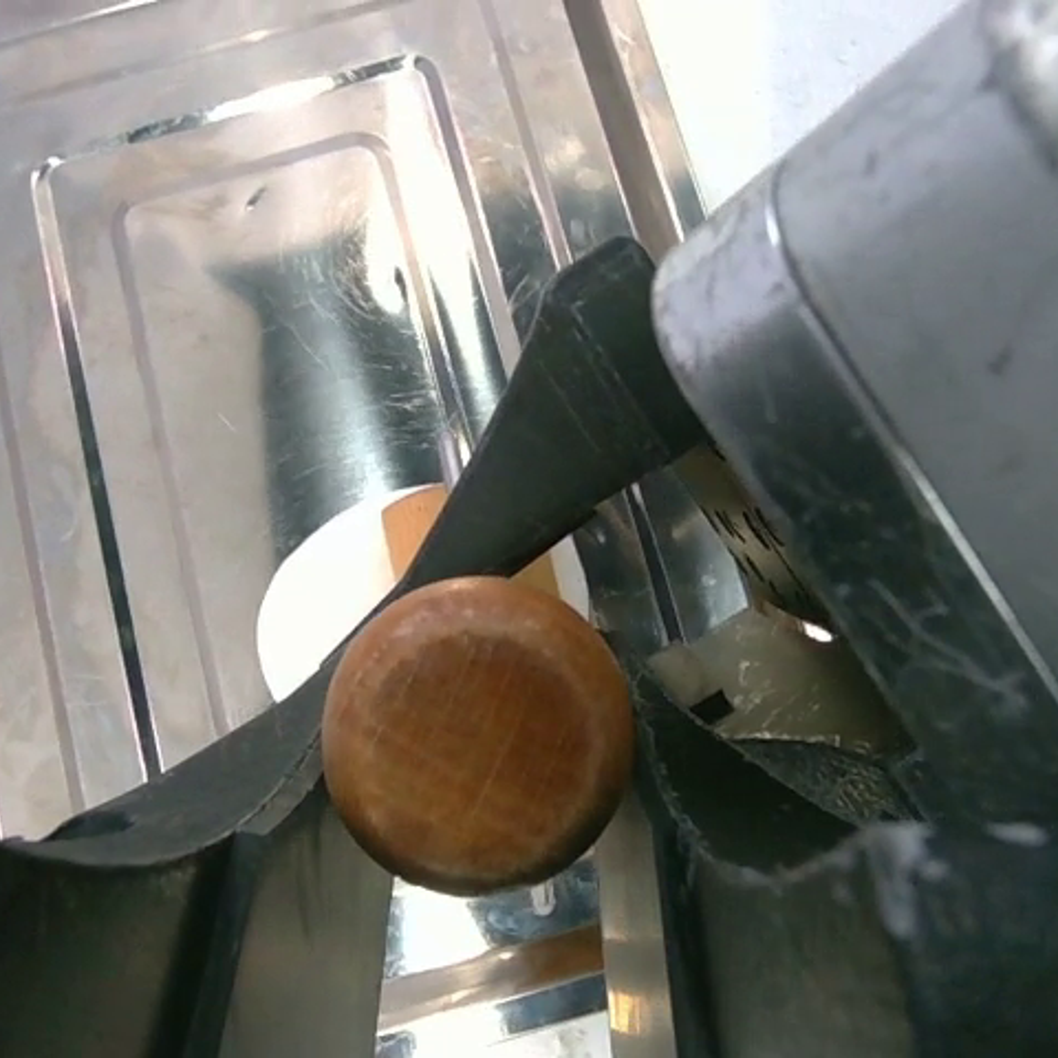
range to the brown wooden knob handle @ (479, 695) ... 0.092 meters.
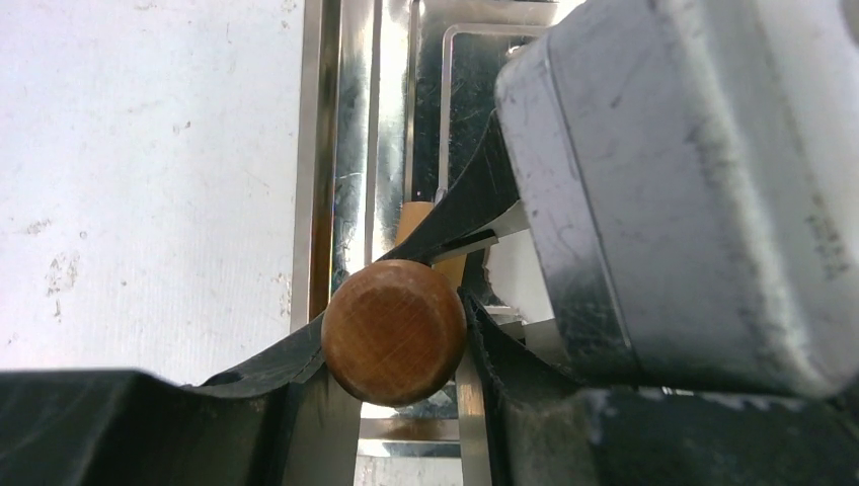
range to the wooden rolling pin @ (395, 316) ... 0.092 meters.
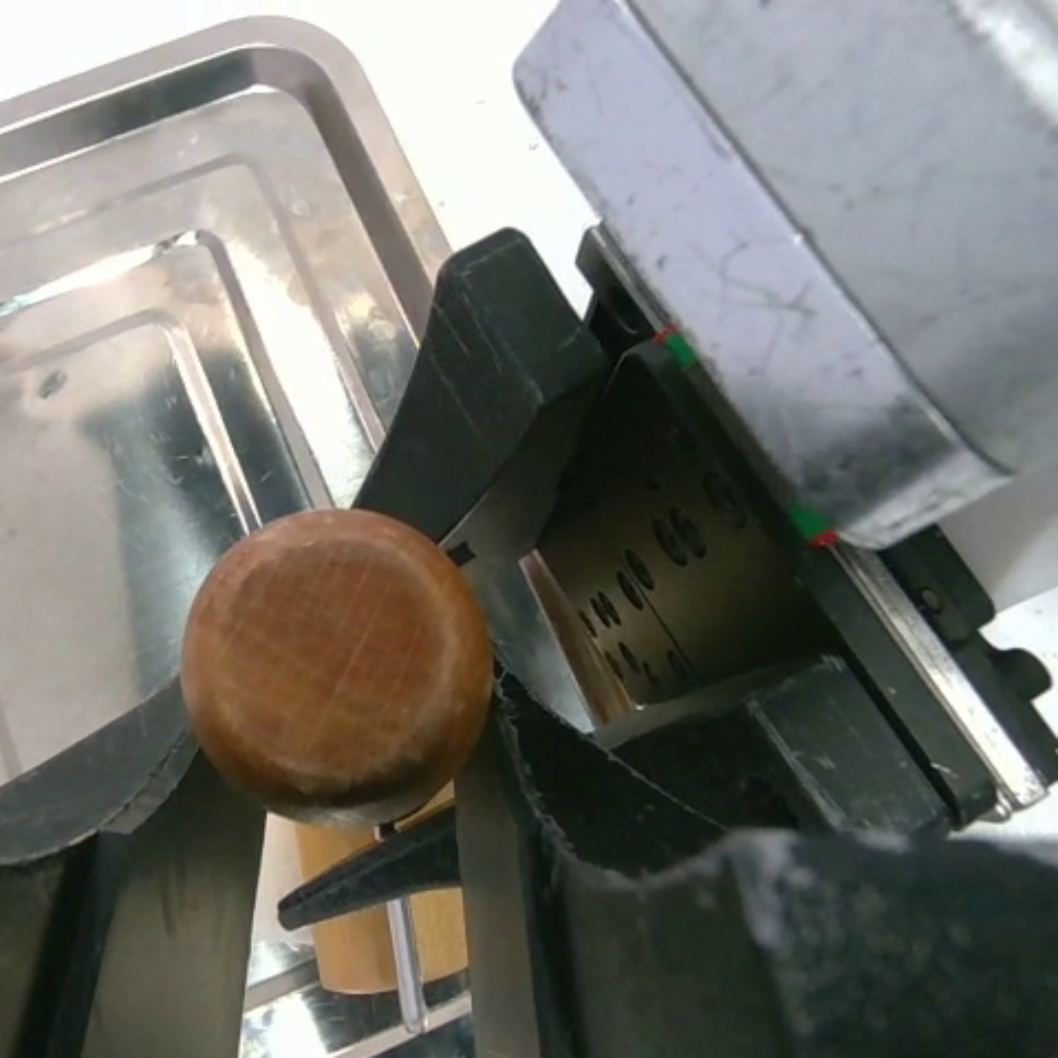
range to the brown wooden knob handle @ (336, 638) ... 0.088 meters.
